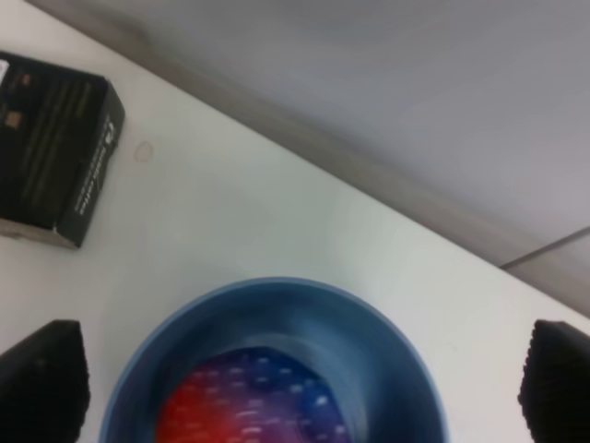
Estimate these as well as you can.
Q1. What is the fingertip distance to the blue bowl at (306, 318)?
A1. 0.109 metres.

